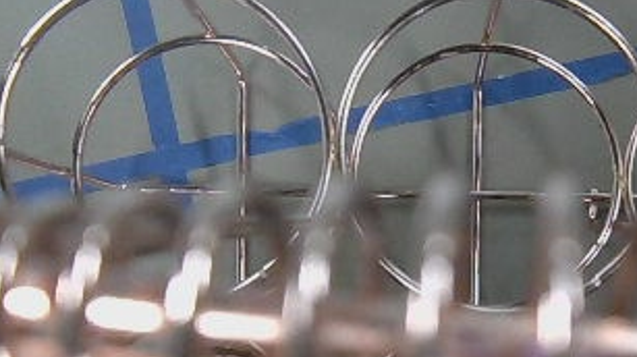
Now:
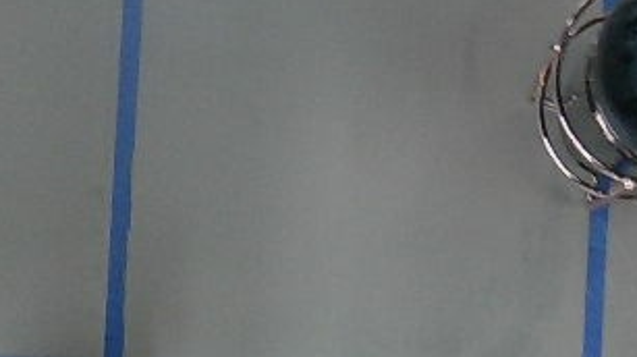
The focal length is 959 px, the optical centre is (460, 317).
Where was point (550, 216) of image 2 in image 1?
out of view
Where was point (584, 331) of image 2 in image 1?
out of view
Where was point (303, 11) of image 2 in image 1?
out of view
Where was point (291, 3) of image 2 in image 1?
out of view
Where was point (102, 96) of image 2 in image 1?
out of view
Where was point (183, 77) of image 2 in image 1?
out of view
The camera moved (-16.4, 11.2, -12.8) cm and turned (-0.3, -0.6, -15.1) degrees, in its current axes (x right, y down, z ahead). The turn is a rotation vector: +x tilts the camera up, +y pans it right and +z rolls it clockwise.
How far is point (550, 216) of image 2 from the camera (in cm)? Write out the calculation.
Match in image 1: out of view, so can't triangulate
Depth by eye ≈ 48.7 cm
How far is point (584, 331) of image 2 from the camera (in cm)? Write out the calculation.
Match in image 1: out of view, so can't triangulate
Depth by eye ≈ 48.9 cm
